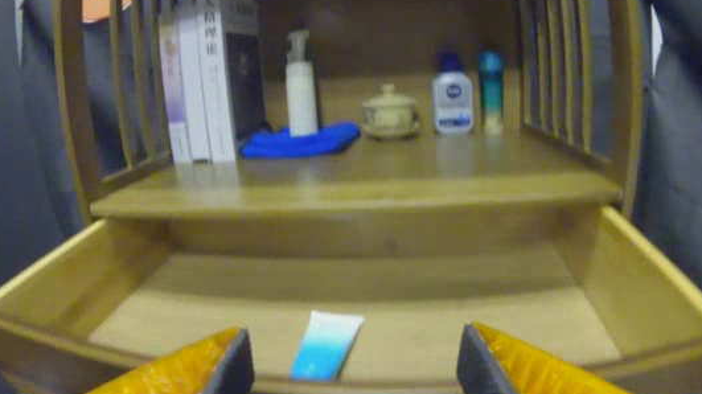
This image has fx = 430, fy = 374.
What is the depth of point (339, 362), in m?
0.298
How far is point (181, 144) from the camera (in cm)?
55.9
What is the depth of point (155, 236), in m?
0.474
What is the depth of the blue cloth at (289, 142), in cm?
61.3
